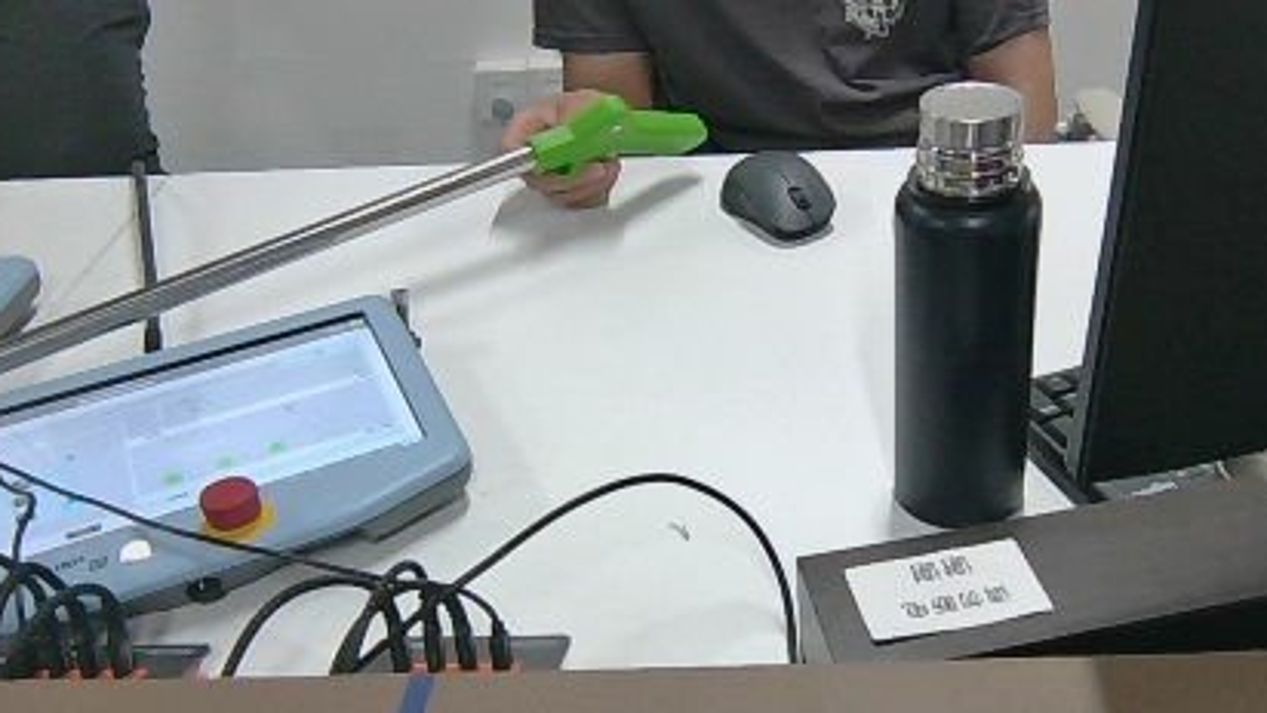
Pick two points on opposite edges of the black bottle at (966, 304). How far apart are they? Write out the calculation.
True size ≈ 6.5 cm
Edge pixels: (896, 304), (1031, 304)
Size in the image = 1031 - 896 = 135 px
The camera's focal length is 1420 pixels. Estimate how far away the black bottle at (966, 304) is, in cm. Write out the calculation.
Distance from the camera = focal length · true size / size in the image = 1420 · 6.5 / 135 = 68.4 cm
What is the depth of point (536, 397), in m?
0.87
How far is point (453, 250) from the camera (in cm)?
103.3
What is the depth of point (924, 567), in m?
0.63
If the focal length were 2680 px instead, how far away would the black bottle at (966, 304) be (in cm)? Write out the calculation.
Distance from the camera = focal length · true size / size in the image = 2680 · 6.5 / 135 = 129.0 cm
